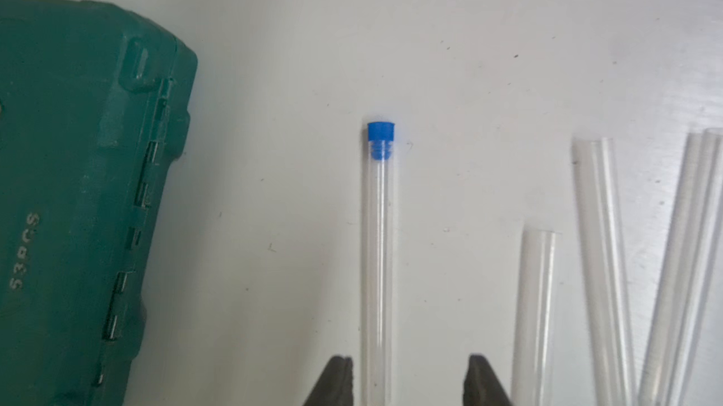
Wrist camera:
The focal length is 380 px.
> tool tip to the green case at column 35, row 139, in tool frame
Left 8.1 inches, up 0.2 inches, forward 5.0 inches
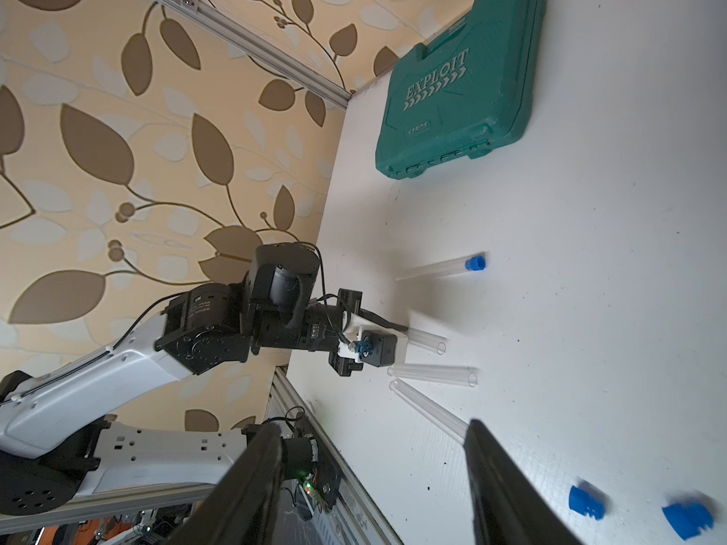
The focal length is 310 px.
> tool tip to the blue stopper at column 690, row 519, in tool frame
Right 7.9 inches, down 5.1 inches, forward 1.7 inches
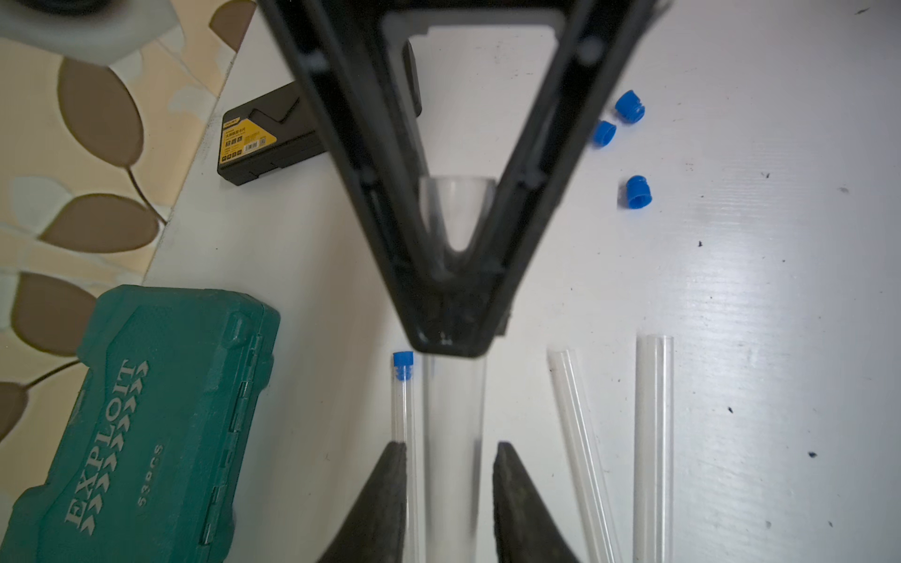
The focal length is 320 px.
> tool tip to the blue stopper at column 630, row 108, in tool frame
Right 5.7 inches, up 3.5 inches, forward 8.8 inches
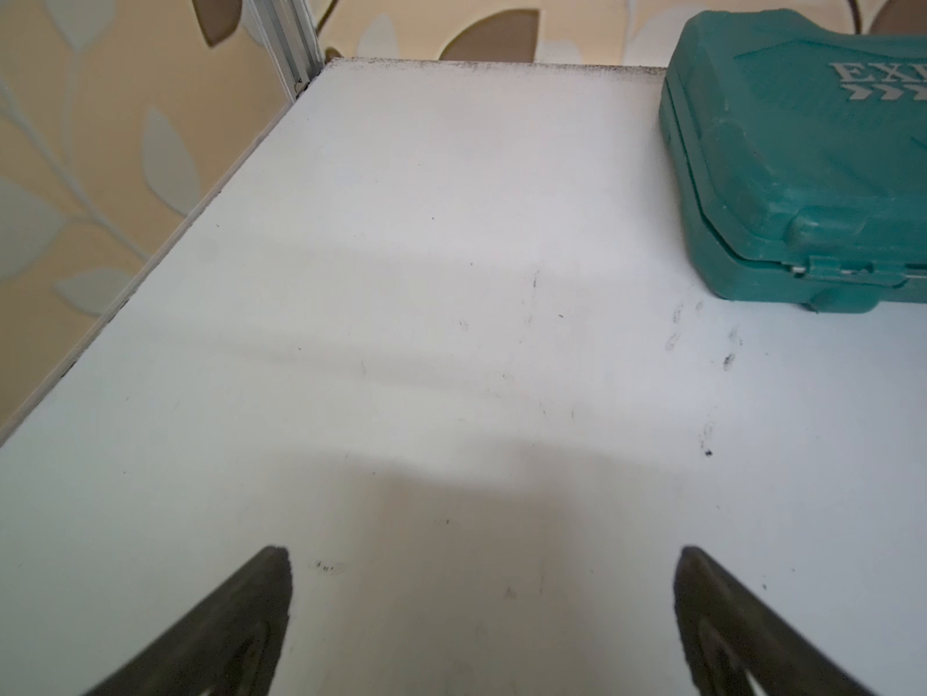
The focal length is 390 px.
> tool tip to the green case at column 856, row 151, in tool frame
Right 6.0 inches, up 3.3 inches, forward 4.4 inches
